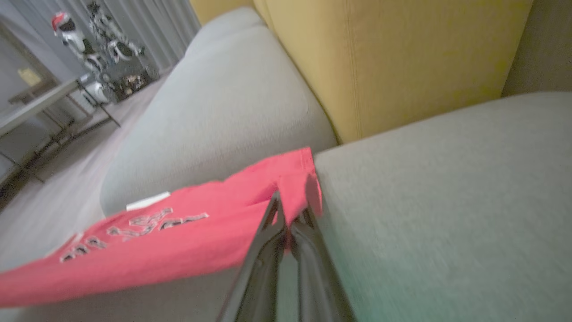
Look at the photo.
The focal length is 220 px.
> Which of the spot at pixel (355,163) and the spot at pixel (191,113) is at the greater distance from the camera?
the spot at pixel (191,113)
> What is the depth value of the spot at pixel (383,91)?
347mm
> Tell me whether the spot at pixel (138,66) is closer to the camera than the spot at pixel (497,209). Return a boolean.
false
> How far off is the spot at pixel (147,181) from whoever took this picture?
456mm
